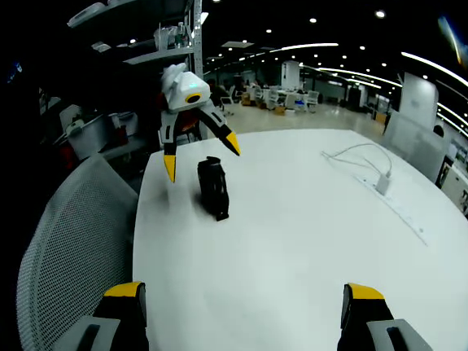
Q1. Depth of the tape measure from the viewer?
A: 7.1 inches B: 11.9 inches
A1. B: 11.9 inches

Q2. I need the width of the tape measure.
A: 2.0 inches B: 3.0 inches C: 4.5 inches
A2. A: 2.0 inches

